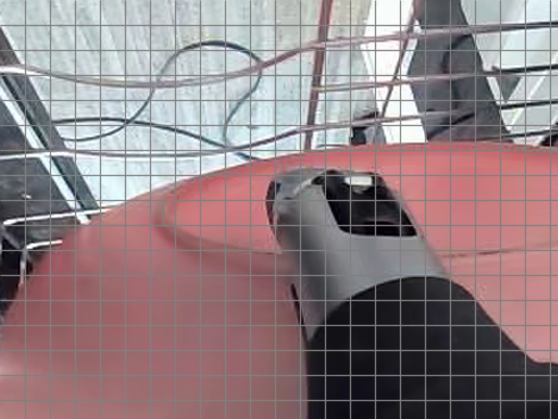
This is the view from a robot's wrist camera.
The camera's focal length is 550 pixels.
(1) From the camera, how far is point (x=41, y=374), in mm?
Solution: 113 mm from the camera.
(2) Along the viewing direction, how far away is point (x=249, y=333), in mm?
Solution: 101 mm.
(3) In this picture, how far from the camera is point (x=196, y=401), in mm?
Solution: 95 mm from the camera.
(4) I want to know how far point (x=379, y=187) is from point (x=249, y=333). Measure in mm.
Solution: approx 35 mm
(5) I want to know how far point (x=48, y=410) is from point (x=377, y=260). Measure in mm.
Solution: They're about 71 mm apart.
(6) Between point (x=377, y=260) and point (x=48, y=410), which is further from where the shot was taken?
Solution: Point (x=48, y=410) sits farther back.
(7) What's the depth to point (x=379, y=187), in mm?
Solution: Its depth is about 98 mm.
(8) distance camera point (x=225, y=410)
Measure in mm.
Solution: Roughly 93 mm from the viewpoint.
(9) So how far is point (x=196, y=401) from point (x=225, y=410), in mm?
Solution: 6 mm or so.
